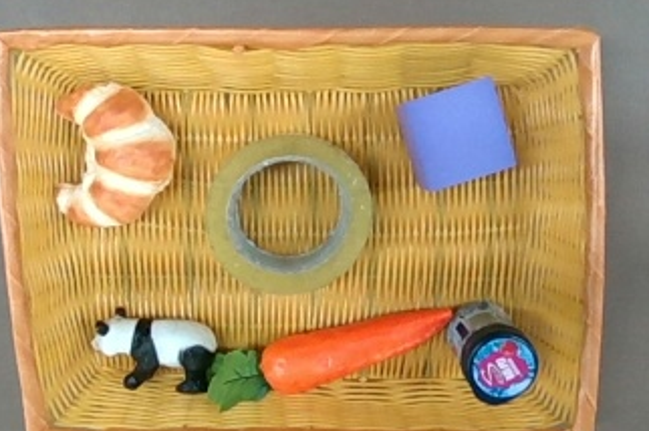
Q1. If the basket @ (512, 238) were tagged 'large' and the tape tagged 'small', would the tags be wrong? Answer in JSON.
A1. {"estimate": "no"}

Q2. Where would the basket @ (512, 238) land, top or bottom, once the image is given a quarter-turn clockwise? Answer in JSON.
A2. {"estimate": "bottom"}

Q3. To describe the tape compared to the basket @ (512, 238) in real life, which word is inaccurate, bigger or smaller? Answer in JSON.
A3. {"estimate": "bigger"}

